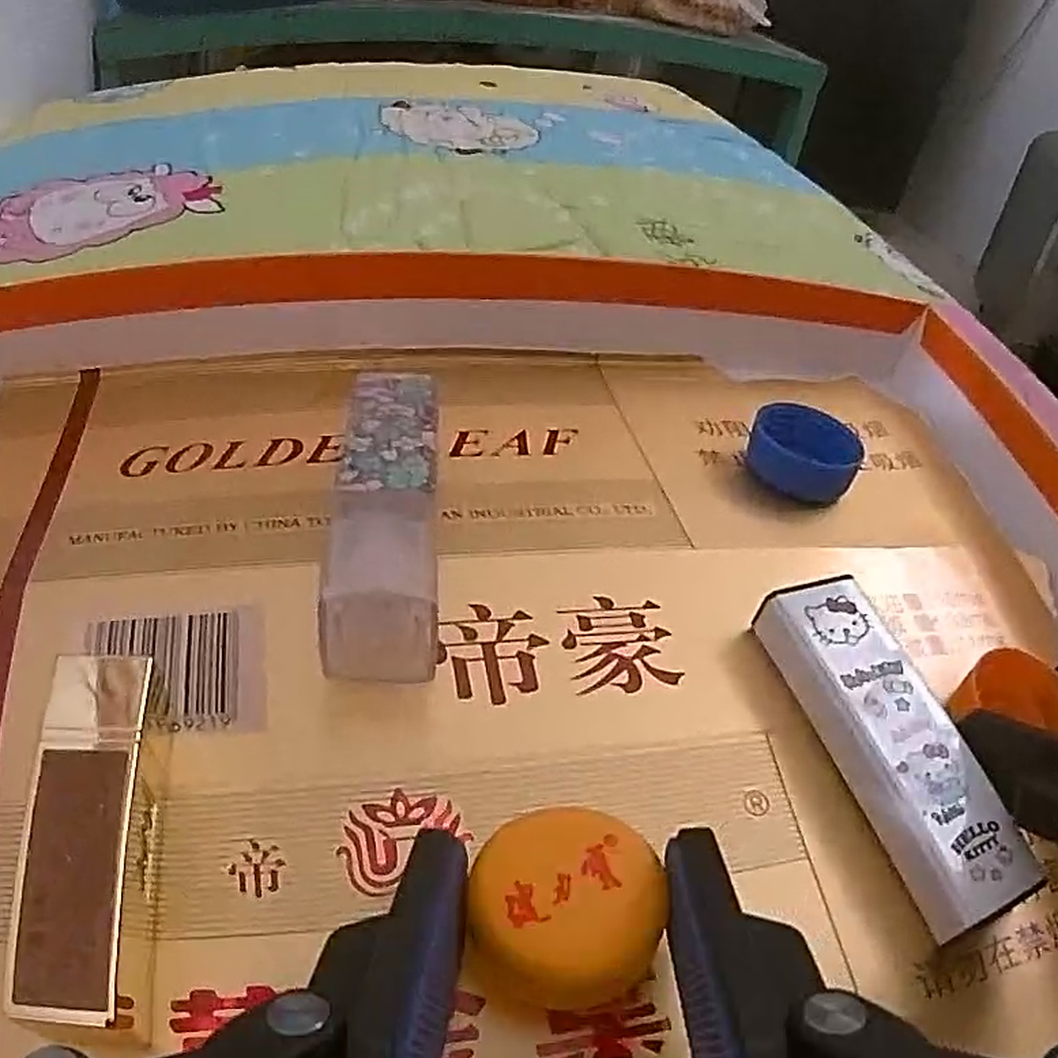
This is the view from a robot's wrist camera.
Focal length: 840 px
What distance is the yellow-orange cap located at (567, 893) from the camera at? Tell me briefly.
Approximately 0.116 meters.
What distance is the blue cap located at (801, 451) from the camera at? Tell me briefly.
Approximately 0.215 meters.
What distance is the gold box located at (83, 893) from the camera at? Tell me briefly.
Approximately 0.098 meters.
teleop here, will the blue cap located at (801, 451) fit between the pads at 0.067 meters open?
yes
Work out how far the gold box located at (83, 893) is from the yellow-orange cap located at (567, 893). Tell me briefly.
Somewhere around 0.069 meters.
